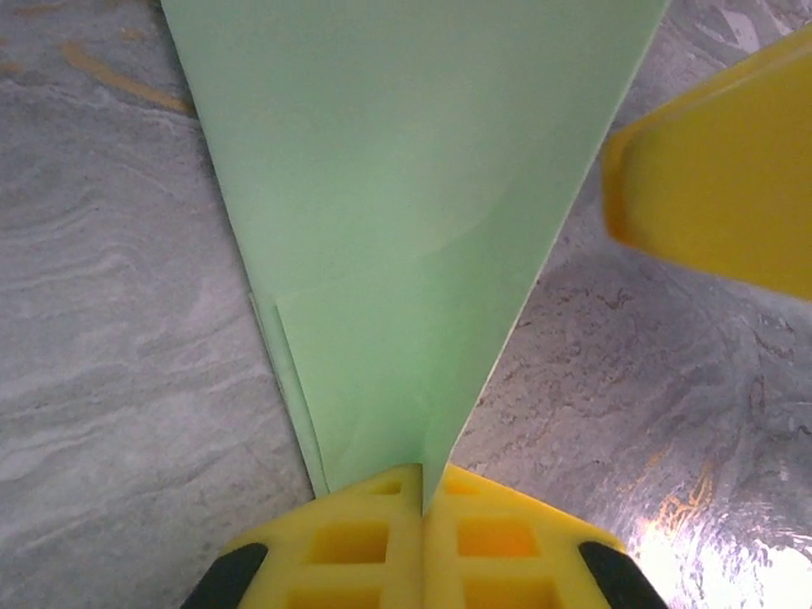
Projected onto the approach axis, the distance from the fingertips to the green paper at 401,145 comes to 4.2 centimeters.
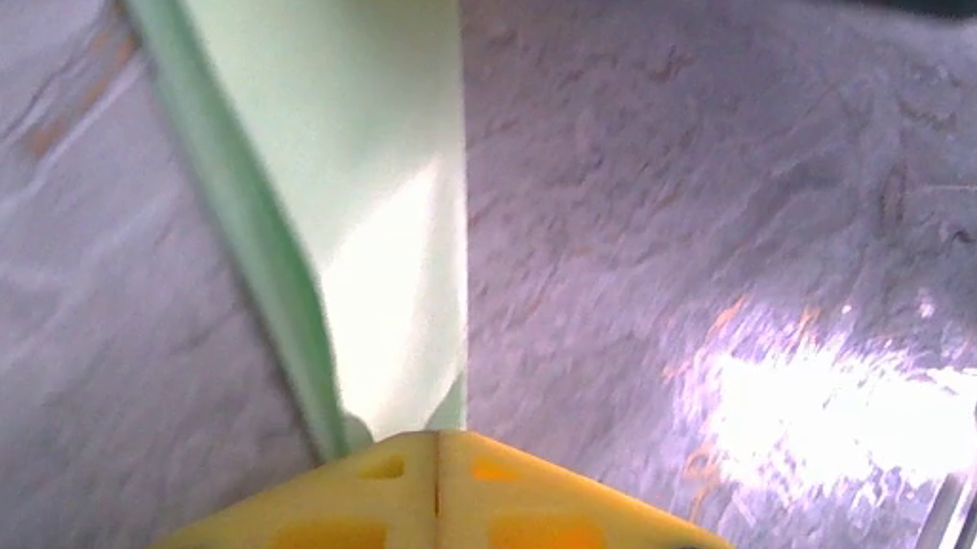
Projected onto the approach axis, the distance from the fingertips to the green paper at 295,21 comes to 1.8 centimeters.
